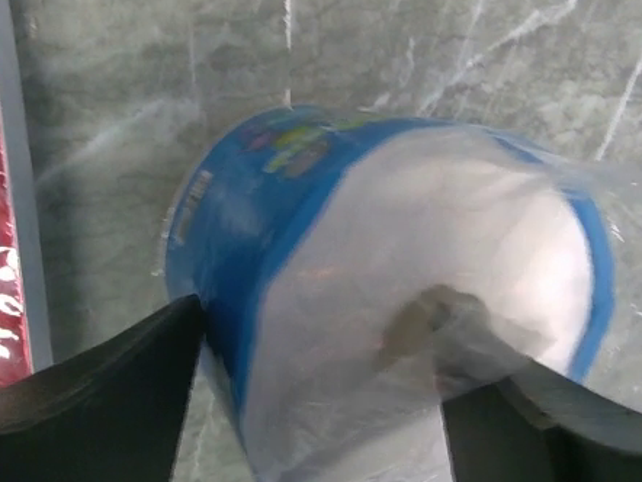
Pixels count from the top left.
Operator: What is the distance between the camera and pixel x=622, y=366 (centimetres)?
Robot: About 34.8 centimetres.
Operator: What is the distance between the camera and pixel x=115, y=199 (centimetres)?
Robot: About 20.4 centimetres.
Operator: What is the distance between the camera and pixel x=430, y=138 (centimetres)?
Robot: About 12.8 centimetres.
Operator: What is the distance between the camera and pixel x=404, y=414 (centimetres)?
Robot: About 13.1 centimetres.
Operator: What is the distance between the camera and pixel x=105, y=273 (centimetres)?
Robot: About 21.0 centimetres.
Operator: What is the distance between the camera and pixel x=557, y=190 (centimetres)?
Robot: About 14.2 centimetres.
